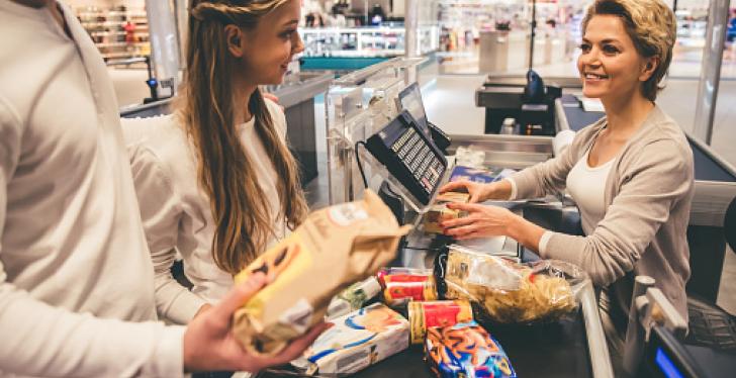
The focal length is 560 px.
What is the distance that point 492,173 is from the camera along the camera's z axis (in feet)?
7.75

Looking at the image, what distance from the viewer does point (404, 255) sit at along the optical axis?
1638 mm

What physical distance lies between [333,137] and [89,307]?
825 mm

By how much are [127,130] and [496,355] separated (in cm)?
115

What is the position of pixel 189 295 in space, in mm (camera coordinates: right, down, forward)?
(-406, 243, 1276)

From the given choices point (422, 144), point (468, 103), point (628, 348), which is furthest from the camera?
point (468, 103)

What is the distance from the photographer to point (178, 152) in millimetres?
1245

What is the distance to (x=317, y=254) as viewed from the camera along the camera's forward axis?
652 mm

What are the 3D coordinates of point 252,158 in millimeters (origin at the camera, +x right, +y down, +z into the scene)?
(-287, -76, 1391)

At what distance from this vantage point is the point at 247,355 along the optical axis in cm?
68

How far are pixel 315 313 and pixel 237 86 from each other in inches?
32.4

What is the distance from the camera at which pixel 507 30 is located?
13.0m

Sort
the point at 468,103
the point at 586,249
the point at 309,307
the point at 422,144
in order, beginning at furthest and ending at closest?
1. the point at 468,103
2. the point at 422,144
3. the point at 586,249
4. the point at 309,307

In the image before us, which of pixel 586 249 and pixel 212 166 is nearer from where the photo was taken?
pixel 212 166

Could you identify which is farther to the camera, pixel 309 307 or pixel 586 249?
pixel 586 249

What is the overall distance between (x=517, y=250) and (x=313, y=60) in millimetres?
10670

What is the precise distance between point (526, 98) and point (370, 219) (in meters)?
4.07

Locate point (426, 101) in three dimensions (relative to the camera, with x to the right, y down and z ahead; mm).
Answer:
(1072, -1613, 10352)

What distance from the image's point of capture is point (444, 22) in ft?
44.9

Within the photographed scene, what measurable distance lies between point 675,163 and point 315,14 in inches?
472

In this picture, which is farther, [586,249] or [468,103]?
[468,103]

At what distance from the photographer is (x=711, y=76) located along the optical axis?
22.8 feet

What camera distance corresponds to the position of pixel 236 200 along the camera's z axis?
4.22ft
